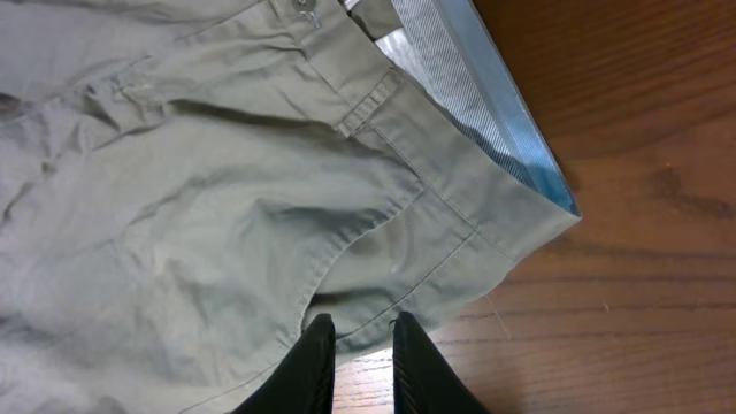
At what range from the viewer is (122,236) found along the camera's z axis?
0.954 ft

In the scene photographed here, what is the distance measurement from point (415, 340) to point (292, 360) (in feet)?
0.082

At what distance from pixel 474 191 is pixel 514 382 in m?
0.126

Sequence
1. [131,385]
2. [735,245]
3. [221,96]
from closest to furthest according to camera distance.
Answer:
[735,245]
[221,96]
[131,385]

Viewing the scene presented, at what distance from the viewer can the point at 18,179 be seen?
30.4cm

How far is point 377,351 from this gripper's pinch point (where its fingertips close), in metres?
0.168

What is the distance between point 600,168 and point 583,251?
5.0cm

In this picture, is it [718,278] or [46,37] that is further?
[46,37]

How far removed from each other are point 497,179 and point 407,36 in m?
0.105

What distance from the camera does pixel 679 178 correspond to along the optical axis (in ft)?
0.678

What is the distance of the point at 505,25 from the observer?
0.219 m

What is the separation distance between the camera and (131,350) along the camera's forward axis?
11.67 inches

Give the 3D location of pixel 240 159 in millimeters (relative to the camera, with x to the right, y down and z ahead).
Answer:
(-86, -32, 259)

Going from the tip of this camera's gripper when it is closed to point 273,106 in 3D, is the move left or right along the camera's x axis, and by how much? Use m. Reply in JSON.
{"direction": "left", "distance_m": 0.062}

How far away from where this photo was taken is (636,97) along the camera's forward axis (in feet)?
0.681

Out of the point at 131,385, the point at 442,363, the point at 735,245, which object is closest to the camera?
the point at 442,363

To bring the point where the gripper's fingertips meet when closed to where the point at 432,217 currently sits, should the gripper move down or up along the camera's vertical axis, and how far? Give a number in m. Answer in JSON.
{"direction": "up", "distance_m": 0.027}

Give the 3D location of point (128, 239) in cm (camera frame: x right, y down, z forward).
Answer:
(-18.5, 2.7, 29.0)

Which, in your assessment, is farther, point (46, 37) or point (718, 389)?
point (46, 37)

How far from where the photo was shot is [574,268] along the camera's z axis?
22.3cm

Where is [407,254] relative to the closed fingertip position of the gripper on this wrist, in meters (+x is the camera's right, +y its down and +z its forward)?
(0.028, -0.003, 0.144)

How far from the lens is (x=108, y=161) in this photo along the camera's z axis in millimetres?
286

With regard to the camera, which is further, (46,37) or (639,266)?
(46,37)

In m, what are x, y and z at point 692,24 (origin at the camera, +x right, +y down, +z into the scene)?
(0.176, -0.097, 0.198)

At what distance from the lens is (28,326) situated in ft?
1.041

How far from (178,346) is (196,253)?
75mm

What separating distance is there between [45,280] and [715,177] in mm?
481
